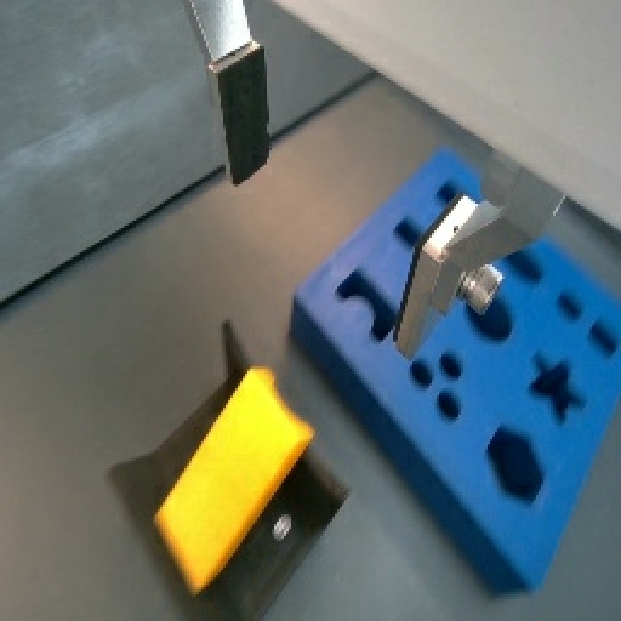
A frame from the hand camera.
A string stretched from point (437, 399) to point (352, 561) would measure 11.2 cm.
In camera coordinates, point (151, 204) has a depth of 38.5 cm.
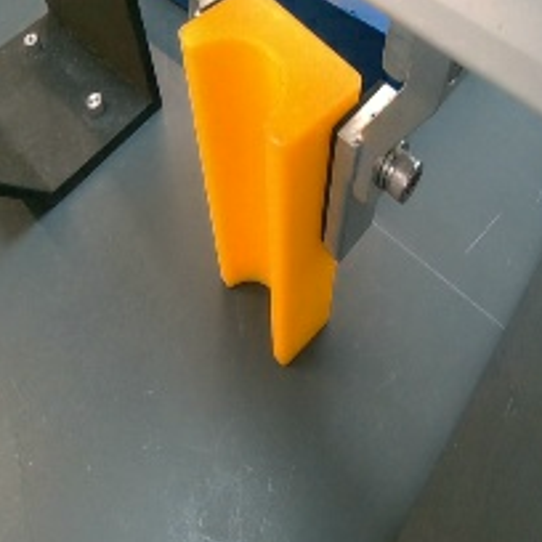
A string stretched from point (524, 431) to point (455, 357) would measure 4.2 cm.
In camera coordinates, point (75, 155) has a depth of 23.0 cm.
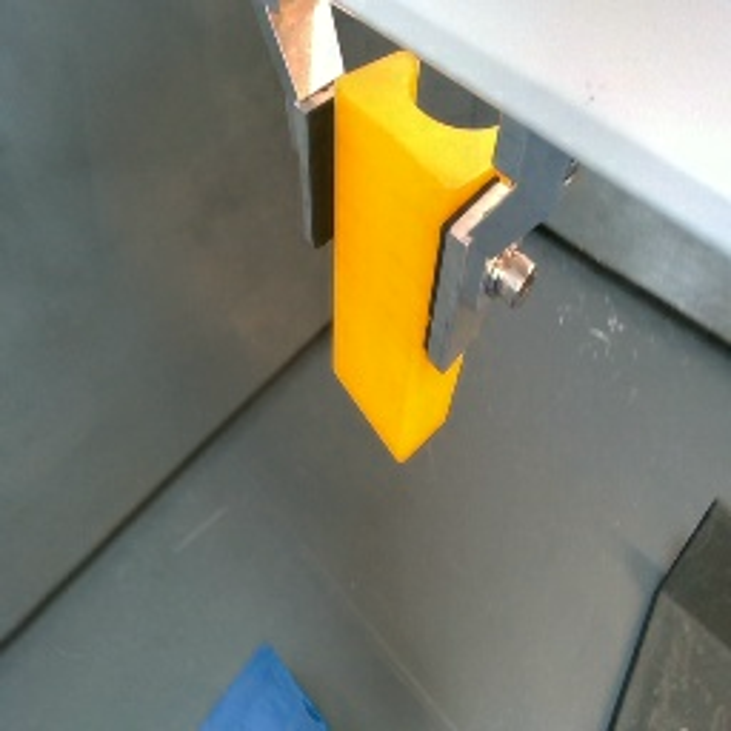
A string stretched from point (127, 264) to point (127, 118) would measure 5.4 cm.
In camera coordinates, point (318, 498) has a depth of 23.5 cm.
